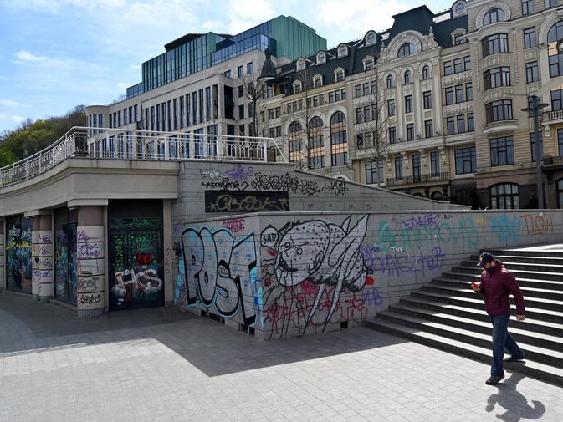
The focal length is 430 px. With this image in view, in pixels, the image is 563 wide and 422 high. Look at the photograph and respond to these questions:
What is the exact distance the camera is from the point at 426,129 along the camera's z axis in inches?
1759

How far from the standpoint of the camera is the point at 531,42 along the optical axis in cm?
3680

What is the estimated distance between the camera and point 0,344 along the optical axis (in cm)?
1049

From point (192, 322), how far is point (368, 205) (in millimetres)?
8213

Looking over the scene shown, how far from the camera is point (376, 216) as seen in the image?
10.8 m

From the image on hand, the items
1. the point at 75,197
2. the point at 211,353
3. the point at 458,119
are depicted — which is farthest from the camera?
the point at 458,119

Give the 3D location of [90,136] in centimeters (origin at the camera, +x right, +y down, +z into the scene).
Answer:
(-622, -243, 1404)

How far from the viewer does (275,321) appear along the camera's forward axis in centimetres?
953

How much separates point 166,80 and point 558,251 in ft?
259

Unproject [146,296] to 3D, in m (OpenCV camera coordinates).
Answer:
(-4.50, 2.86, 14.38)

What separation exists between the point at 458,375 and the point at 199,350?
16.7 ft

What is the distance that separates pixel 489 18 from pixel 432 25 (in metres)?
7.20

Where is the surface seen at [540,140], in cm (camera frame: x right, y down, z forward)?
(2206, -598, 3562)

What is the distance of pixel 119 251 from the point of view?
14128mm

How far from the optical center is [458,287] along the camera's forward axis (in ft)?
34.5

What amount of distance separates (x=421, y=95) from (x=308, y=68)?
1798 centimetres

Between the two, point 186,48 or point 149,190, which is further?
point 186,48

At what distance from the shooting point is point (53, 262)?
17.6 m

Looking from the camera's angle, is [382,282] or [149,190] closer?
[382,282]

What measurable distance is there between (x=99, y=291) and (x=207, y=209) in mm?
4193

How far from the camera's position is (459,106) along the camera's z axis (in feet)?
138

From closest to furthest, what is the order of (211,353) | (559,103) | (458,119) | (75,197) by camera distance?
(211,353), (75,197), (559,103), (458,119)

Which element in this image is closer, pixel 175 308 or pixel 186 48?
pixel 175 308
